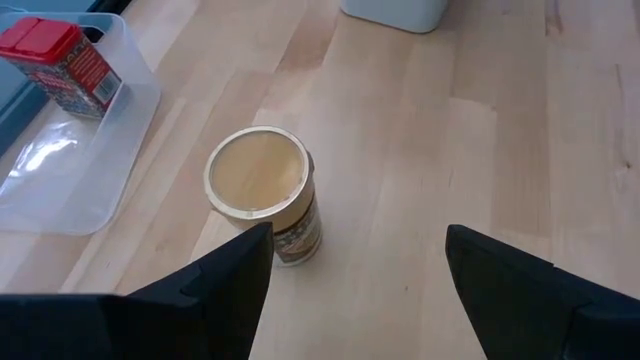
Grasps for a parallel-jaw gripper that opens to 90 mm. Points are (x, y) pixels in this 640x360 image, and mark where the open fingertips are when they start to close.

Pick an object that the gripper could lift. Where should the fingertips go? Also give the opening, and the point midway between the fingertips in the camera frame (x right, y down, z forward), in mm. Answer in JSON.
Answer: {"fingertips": [[207, 223], [326, 166]], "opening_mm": 81, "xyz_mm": [-34, 7, 202]}

